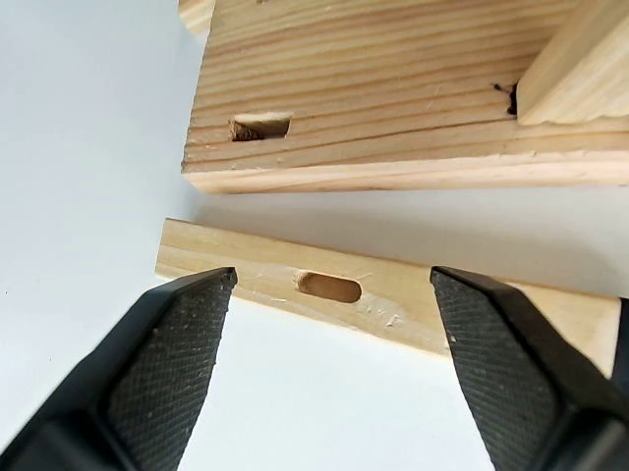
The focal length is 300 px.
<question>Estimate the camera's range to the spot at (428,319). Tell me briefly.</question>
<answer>4.5 in, roughly.</answer>
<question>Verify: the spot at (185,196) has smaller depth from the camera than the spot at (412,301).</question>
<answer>No</answer>
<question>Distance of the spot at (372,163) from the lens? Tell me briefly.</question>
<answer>Close to 5.0 in.</answer>
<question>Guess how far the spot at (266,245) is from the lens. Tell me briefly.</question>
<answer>I'd say 5.7 in.</answer>
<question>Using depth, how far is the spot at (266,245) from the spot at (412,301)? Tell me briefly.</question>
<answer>About 2.9 in, straight-line.</answer>
